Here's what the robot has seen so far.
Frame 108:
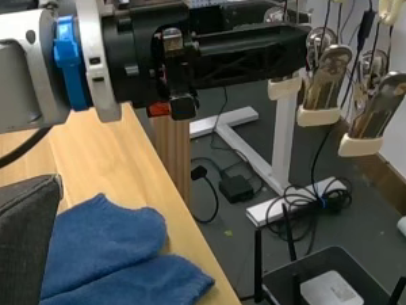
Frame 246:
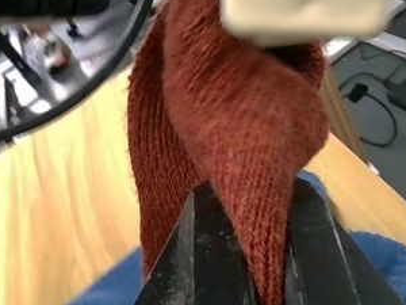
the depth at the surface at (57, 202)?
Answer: 44 centimeters
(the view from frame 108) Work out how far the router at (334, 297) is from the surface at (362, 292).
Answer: 6 centimeters
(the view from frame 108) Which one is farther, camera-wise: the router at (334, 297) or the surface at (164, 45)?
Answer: The router at (334, 297)
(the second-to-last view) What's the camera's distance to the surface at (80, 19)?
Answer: 26 centimeters
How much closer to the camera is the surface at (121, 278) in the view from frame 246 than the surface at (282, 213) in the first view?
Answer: 100 centimeters
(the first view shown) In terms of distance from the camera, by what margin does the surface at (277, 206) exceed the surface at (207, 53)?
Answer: 108 centimeters
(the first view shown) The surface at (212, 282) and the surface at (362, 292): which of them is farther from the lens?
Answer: The surface at (362, 292)
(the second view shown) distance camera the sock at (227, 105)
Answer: 8 centimeters
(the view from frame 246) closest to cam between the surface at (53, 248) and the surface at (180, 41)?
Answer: The surface at (180, 41)
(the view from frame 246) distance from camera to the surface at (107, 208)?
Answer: 40 centimeters
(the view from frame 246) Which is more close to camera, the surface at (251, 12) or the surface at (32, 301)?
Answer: The surface at (251, 12)
